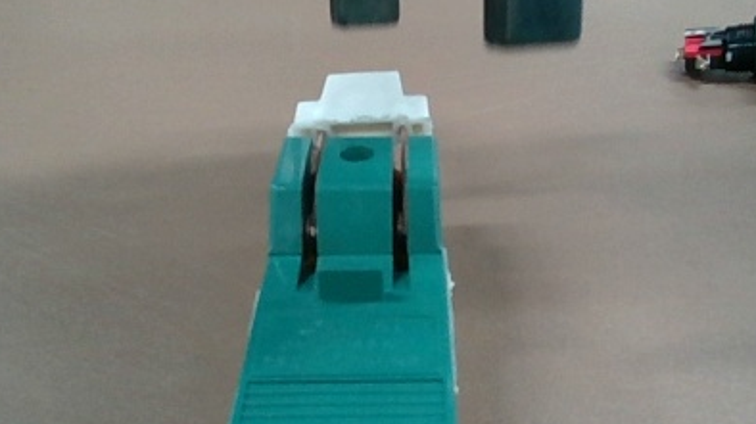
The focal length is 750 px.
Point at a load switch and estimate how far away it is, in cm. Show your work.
Pixel: (348, 367)
Edge pixels: (251, 334), (454, 328)
Size in pixels = sqrt((454 - 251)^2 + (334 - 328)^2) = 203 px
Physical size: about 4.3 cm
Depth = focal length * physical size / size in pixels = 750 * 4.3 / 203 = 15.9 cm
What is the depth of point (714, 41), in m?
0.344
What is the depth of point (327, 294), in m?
0.167
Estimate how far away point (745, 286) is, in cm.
22.0
